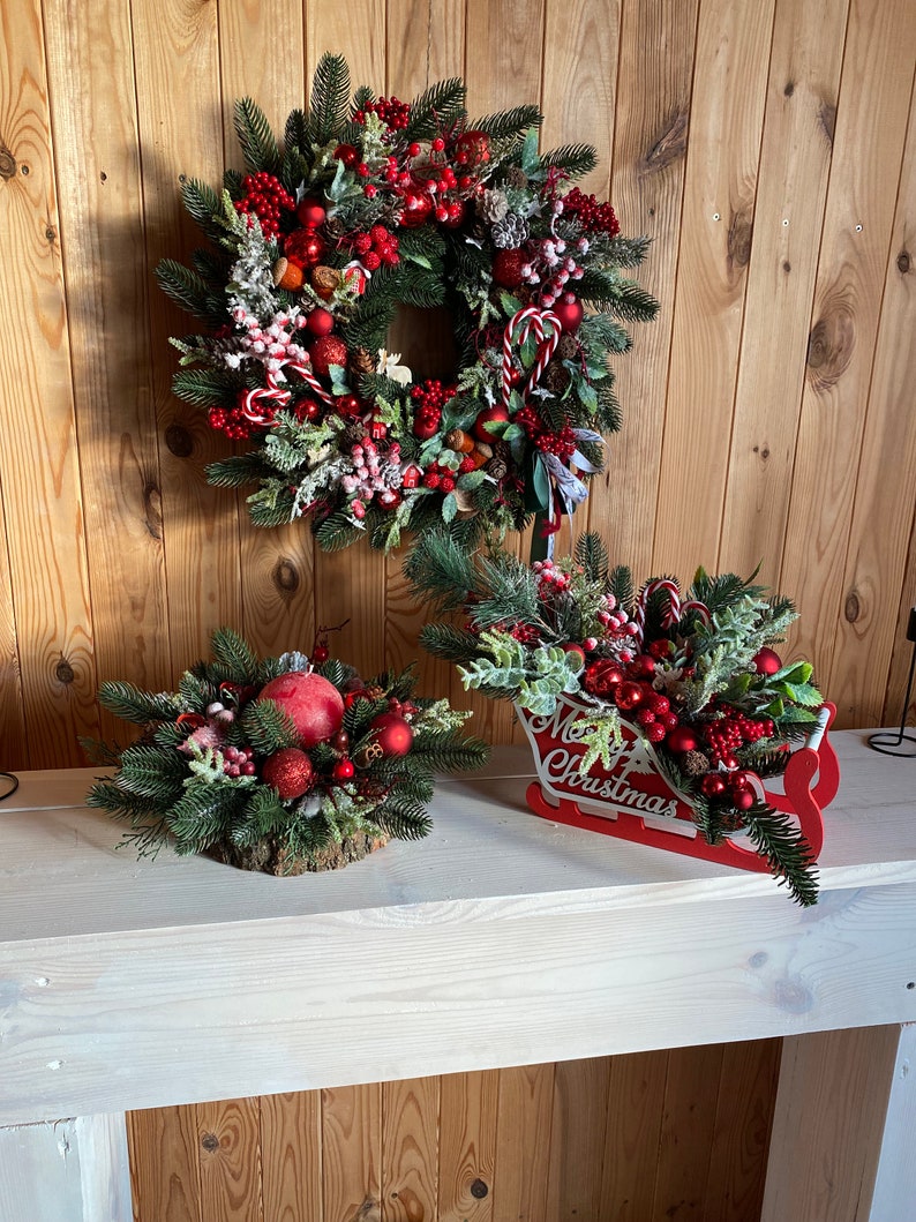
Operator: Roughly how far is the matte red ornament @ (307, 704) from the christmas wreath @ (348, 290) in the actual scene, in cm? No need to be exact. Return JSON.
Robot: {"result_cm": 38}
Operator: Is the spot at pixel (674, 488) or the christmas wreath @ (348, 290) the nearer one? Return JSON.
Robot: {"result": "christmas wreath @ (348, 290)"}
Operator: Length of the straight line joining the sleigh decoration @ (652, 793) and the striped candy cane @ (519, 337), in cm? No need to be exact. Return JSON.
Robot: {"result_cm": 45}
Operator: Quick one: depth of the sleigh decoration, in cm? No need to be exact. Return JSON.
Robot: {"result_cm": 109}
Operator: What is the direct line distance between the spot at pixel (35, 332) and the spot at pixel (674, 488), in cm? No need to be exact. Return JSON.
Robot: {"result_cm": 70}
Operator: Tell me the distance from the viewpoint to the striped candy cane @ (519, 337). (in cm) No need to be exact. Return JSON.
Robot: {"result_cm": 115}
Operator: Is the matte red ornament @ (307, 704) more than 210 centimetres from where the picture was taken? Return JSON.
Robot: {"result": false}
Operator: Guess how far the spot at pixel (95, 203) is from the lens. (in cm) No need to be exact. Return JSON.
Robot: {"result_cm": 116}
